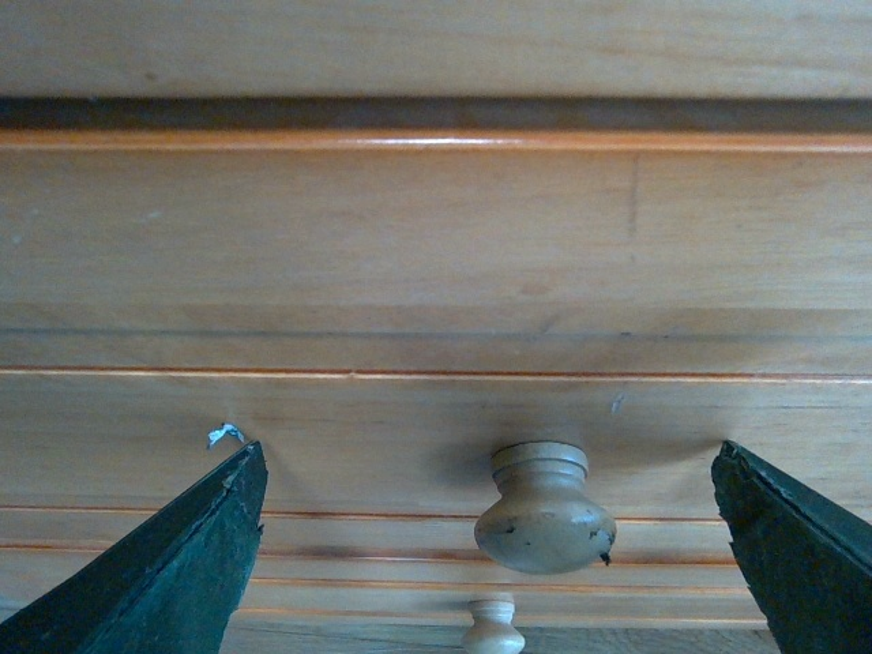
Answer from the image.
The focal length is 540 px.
Prompt: Set the gripper width for the round knob at pixel (544, 506): how wide is it (metres)? Just the number.
Response: 0.020

Prompt: the depth at the round knob at pixel (544, 506) (metres)? Just the number.
Response: 0.091

